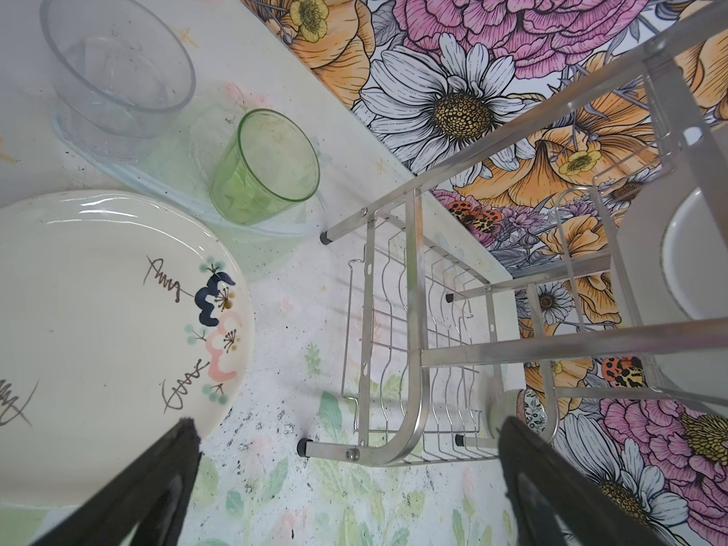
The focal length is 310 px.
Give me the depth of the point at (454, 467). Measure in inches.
19.5
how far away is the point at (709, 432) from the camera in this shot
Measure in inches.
24.3
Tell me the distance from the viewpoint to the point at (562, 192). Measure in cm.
66.8
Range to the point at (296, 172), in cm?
31.4
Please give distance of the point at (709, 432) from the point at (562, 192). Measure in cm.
49.8
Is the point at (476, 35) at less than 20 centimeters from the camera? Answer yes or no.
No.
